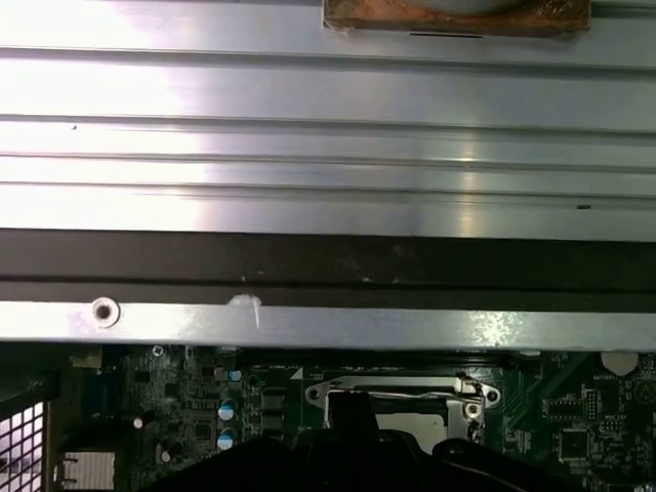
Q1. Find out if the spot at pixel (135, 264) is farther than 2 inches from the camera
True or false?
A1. true

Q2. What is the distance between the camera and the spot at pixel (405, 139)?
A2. roughly 9.6 inches

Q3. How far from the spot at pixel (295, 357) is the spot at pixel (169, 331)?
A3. roughly 6.0 inches

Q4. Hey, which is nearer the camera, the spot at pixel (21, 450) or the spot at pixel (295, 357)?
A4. the spot at pixel (21, 450)

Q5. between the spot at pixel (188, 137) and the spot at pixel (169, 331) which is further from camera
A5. the spot at pixel (188, 137)

